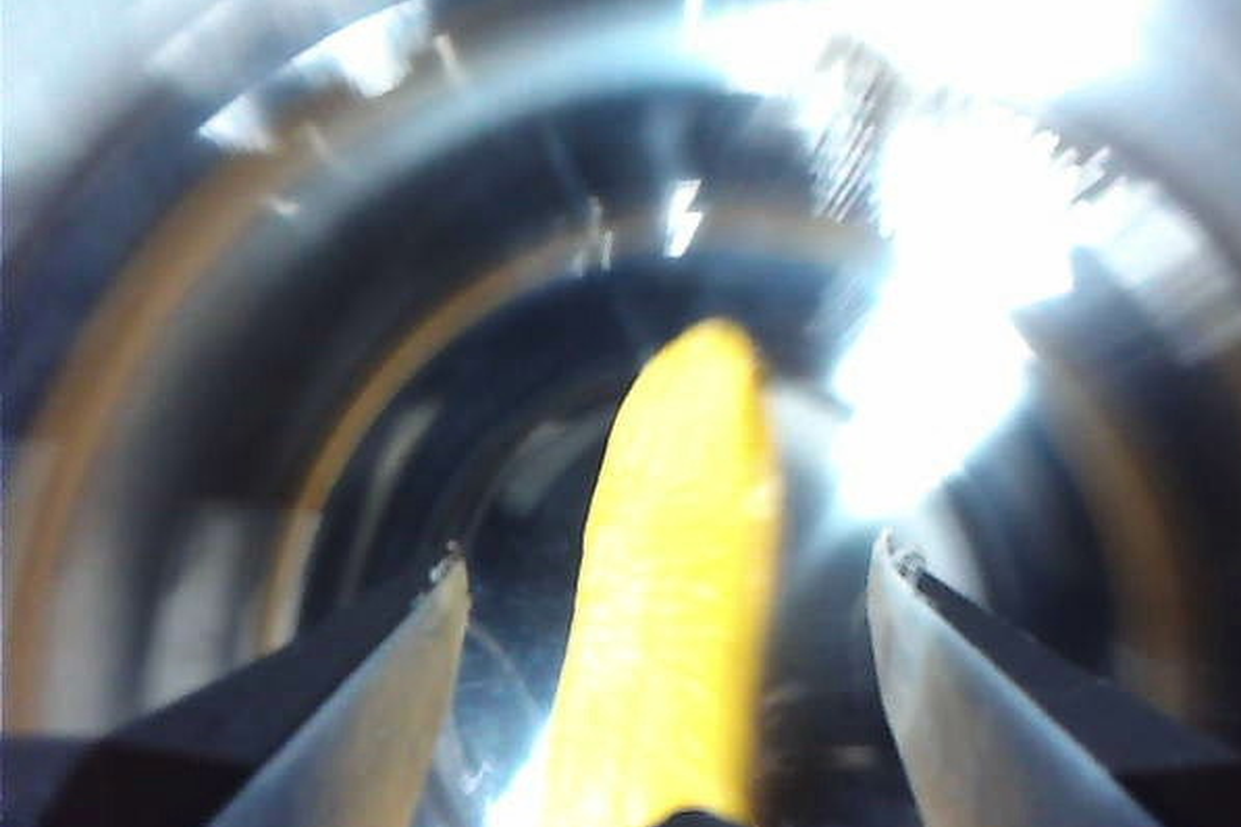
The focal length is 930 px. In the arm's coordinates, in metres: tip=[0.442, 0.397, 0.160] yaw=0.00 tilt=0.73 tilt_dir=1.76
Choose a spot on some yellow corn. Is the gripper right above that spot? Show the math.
Yellow corn: pixel (676, 580)
Where the gripper would land: (727, 644)
Offset right in the image ≈ -0.009 m
Offset up in the image ≈ 0.011 m
Image right, in the arm's axes = (cos(yaw), sin(yaw)) = (cos(0.00), sin(0.00)) = (1.000, 0.000)
Image up, in the arm's axes = (-sin(yaw), cos(yaw)) = (0.000, 1.000)
Move = offset right * image right + offset up * image up = -0.009 * (1.000, 0.000) + 0.011 * (0.000, 1.000) = (-0.009, 0.011) m
Target = tip + move = (0.442, 0.397) + (-0.009, 0.011) = (0.433, 0.408) m
Length of the move = sqrt((-0.009)^2 + 0.011^2) = 0.014 m
Lined up (within 0.02 m)? 0.014 < 0.02, so yes
